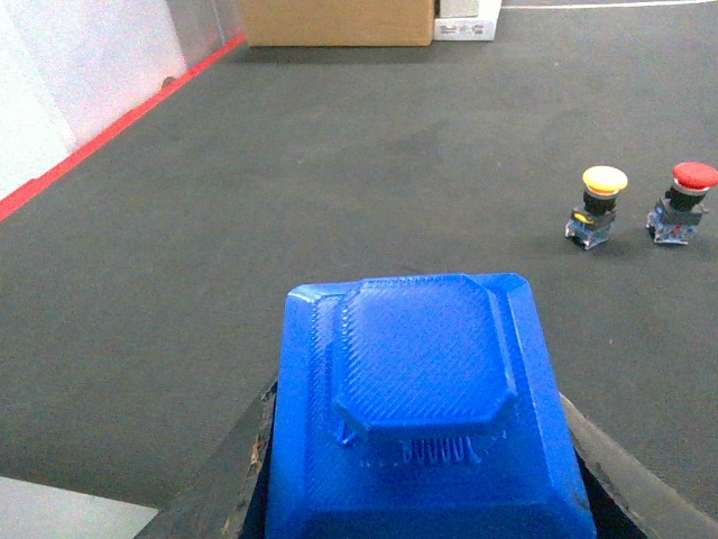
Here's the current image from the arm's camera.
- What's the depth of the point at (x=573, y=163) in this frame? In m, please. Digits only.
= 0.613
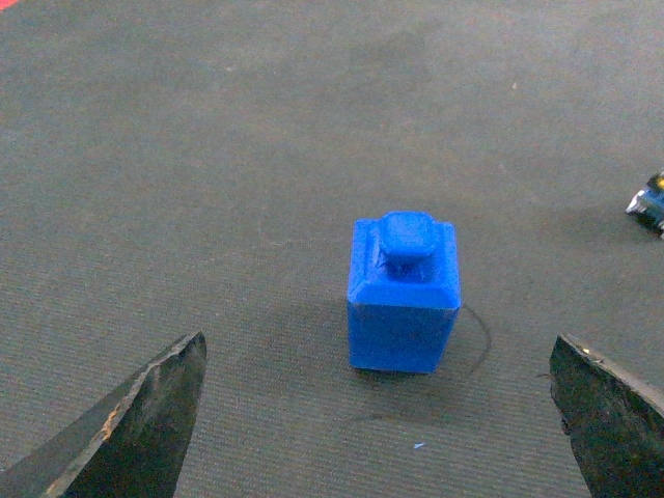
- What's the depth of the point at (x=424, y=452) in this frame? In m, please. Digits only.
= 0.199
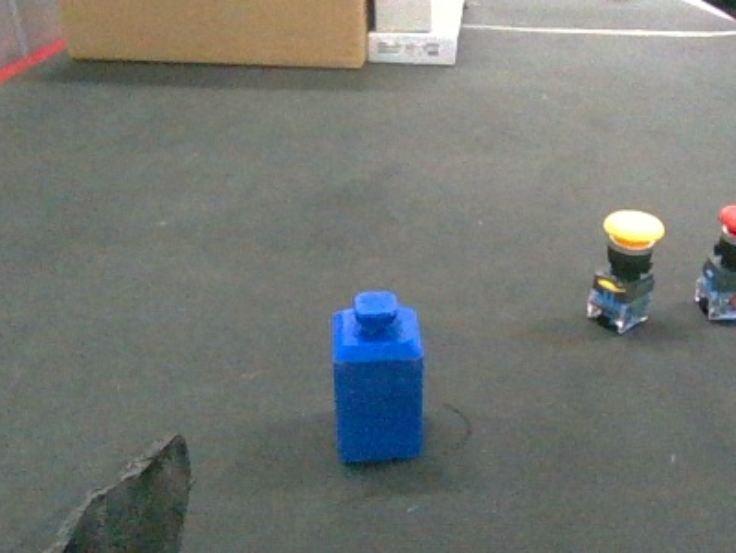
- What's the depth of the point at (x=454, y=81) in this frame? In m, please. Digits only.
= 1.098
